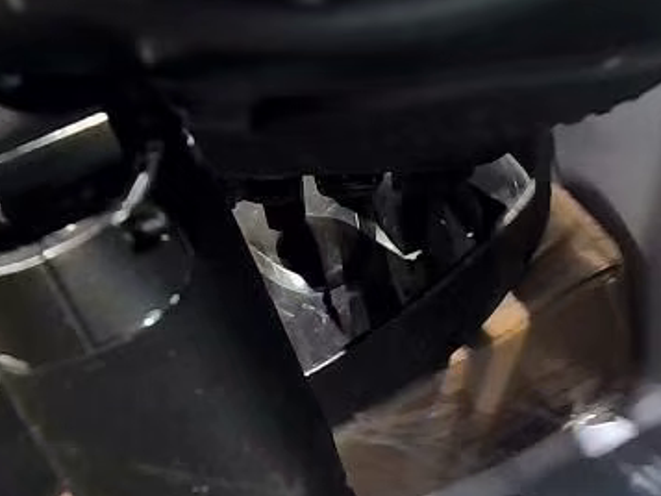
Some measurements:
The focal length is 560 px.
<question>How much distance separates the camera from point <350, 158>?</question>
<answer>around 75 millimeters</answer>
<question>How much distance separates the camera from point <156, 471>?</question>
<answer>around 61 millimeters</answer>
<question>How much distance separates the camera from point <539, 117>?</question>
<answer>around 69 millimeters</answer>
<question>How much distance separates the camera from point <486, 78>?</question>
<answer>around 62 millimeters</answer>
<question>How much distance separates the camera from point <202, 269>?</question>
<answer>around 60 millimeters</answer>
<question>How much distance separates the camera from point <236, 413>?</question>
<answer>around 62 millimeters</answer>
